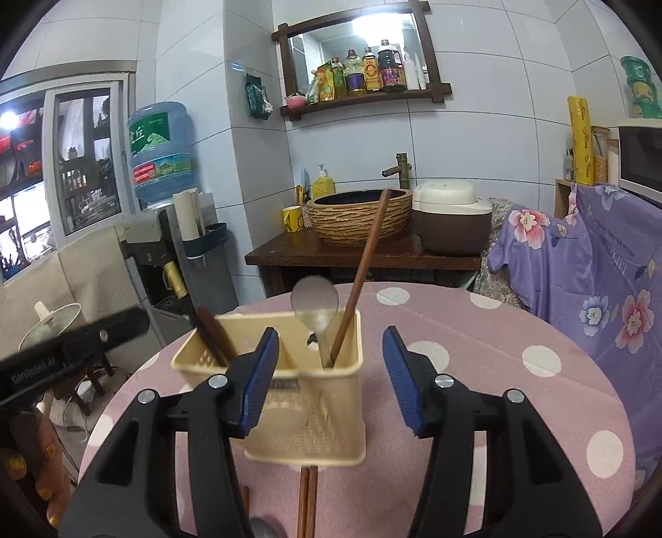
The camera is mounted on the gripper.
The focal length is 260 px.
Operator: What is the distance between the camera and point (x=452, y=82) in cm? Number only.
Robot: 78
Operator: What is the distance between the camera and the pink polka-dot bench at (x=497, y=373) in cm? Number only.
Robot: 27
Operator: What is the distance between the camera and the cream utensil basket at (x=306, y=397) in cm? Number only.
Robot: 15
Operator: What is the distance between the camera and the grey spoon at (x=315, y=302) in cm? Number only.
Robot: 19
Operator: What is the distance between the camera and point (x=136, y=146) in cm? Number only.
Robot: 66
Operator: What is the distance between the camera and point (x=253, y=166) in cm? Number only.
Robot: 93
